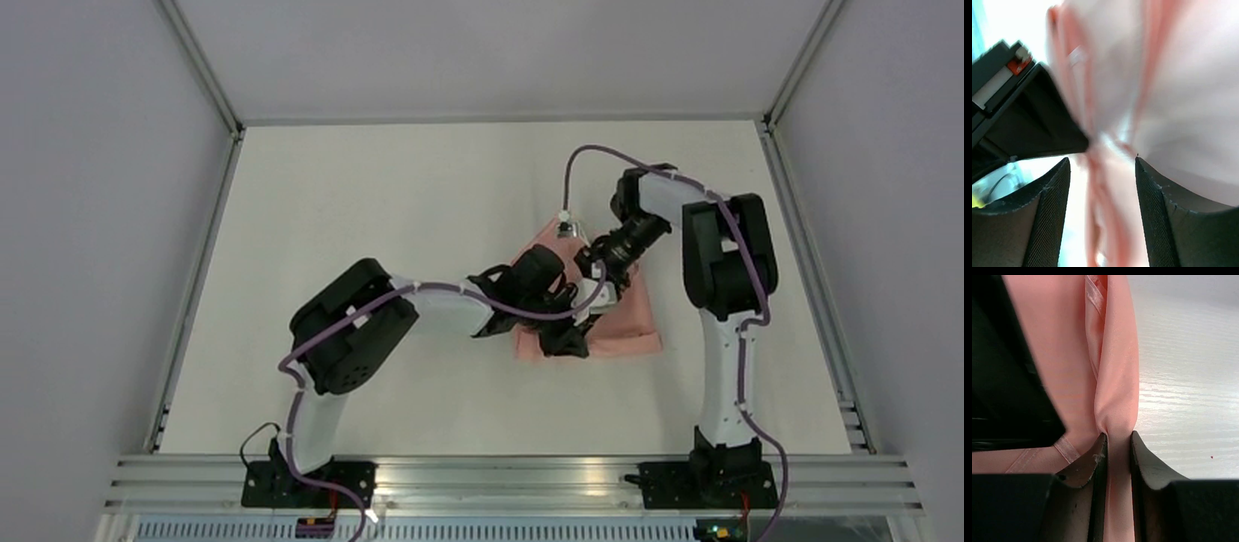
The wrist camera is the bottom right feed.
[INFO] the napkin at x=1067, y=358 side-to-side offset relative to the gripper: left: 0.04m
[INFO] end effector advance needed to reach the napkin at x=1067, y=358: 0.04m
